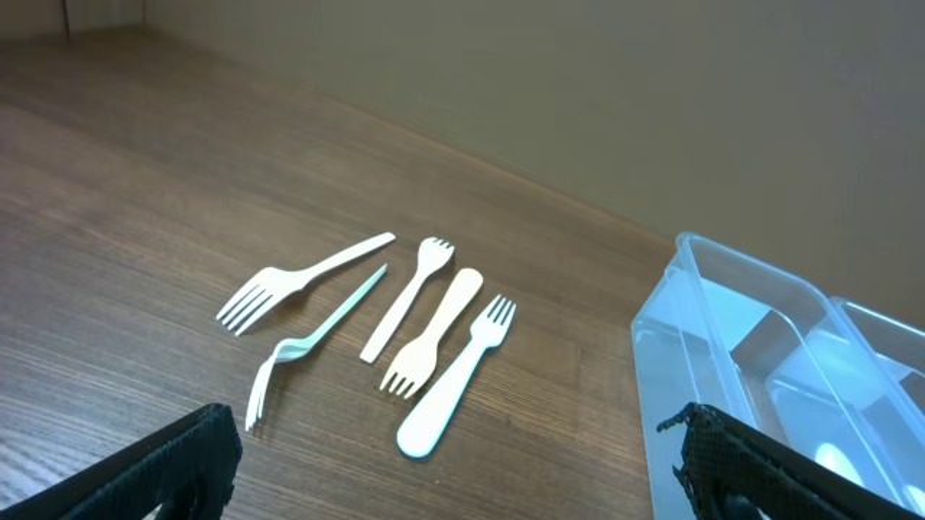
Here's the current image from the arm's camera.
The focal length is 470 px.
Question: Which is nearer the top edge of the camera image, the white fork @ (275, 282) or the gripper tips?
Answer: The white fork @ (275, 282)

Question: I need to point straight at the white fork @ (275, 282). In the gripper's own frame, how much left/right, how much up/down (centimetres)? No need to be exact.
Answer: 13 centimetres to the left; 8 centimetres down

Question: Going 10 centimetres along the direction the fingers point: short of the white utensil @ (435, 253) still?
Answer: Yes

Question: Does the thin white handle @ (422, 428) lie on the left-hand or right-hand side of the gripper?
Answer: Left

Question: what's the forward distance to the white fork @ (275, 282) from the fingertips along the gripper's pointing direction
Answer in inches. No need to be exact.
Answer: 8 inches

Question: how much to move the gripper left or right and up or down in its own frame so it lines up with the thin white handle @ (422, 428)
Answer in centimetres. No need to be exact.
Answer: 2 centimetres to the left; 14 centimetres down

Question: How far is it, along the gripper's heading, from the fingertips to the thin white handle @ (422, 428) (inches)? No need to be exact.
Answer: 5 inches

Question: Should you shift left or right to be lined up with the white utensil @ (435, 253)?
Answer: Left

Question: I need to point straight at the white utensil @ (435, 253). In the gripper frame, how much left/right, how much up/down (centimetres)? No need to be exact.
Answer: 2 centimetres to the left; 10 centimetres down

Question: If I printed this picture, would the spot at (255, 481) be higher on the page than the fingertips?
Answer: No

